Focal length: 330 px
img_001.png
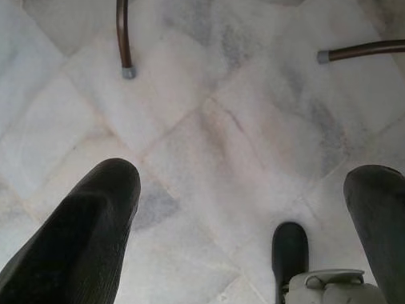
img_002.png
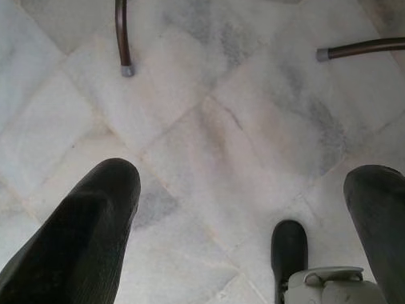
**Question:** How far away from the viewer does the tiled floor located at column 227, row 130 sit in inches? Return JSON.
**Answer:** {"estimate_in": 26.1}

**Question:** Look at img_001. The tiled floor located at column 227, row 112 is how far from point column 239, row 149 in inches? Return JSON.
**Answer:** {"estimate_in": 3.2}

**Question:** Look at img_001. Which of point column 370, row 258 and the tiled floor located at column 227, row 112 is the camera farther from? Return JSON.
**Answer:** {"estimate": "tiled floor located at column 227, row 112"}

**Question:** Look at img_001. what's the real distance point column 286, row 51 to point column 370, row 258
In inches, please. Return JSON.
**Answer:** {"estimate_in": 25.0}

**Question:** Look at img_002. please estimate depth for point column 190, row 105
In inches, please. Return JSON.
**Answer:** {"estimate_in": 26.6}

